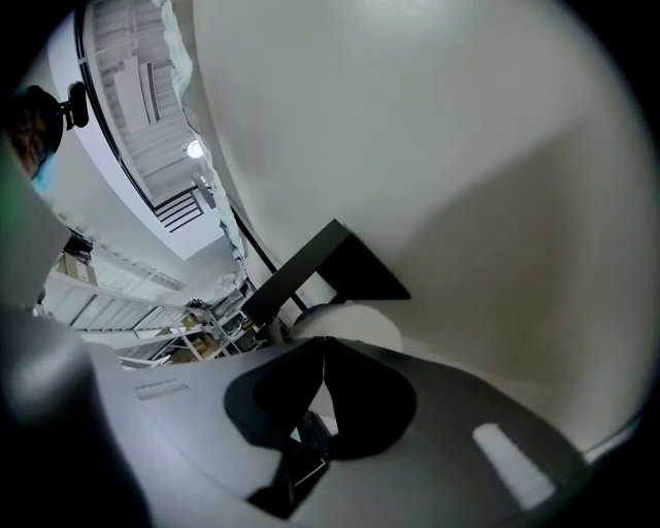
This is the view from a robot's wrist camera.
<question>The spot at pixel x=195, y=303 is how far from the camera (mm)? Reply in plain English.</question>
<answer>Seen from the camera, the spot at pixel x=195, y=303 lies at a depth of 2181 mm.</answer>
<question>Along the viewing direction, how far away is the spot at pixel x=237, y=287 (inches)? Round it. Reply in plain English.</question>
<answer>The estimated depth of the spot at pixel x=237, y=287 from the camera is 111 in.</answer>
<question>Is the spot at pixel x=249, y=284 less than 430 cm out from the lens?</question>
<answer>Yes.</answer>
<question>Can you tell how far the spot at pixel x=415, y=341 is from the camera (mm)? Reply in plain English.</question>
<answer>Relative to the camera, the spot at pixel x=415, y=341 sits at a depth of 173 mm.</answer>
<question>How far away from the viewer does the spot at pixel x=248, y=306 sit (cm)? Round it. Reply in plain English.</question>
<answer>The estimated depth of the spot at pixel x=248, y=306 from the camera is 10 cm.</answer>
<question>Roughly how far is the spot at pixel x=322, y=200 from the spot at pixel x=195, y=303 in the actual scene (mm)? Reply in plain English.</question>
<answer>The segment joining the spot at pixel x=322, y=200 and the spot at pixel x=195, y=303 has a length of 3173 mm.</answer>
